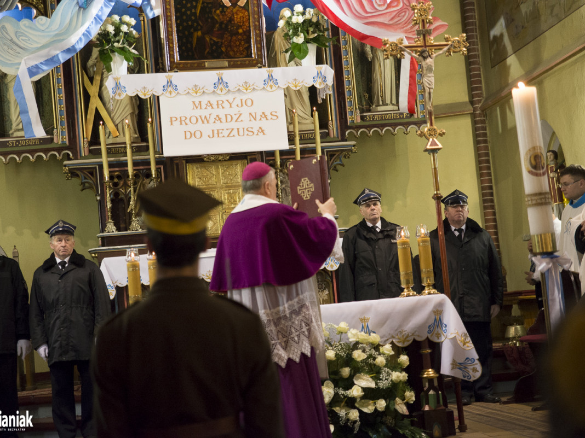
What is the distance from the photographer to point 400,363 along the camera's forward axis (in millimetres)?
4469

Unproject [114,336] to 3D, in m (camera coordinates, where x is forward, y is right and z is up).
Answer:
(1.65, -0.42, -0.27)

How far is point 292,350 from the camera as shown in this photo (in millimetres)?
3639

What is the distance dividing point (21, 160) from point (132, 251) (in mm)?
3961

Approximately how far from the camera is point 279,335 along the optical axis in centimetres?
365

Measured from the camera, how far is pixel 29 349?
582 cm

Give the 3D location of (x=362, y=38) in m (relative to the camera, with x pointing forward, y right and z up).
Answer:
(5.91, 0.58, 1.51)

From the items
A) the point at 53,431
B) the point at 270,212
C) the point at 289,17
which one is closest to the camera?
the point at 270,212

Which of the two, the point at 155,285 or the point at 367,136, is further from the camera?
the point at 367,136

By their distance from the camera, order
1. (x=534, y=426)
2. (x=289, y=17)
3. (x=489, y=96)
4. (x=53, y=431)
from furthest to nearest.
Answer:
(x=489, y=96) → (x=289, y=17) → (x=53, y=431) → (x=534, y=426)

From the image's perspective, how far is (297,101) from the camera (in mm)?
7845

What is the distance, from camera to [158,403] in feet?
5.30

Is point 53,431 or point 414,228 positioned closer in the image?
point 53,431

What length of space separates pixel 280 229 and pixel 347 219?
529 cm

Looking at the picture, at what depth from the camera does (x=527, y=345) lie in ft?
21.0

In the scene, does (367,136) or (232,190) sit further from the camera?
(367,136)

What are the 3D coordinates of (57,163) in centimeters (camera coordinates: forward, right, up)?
(836, -277, 66)

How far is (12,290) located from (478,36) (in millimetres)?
6598

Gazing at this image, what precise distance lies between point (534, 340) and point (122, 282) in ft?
11.7

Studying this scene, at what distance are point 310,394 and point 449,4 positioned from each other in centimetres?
703

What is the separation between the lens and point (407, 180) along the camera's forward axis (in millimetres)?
9087

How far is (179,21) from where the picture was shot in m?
7.38

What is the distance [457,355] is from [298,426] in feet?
4.48
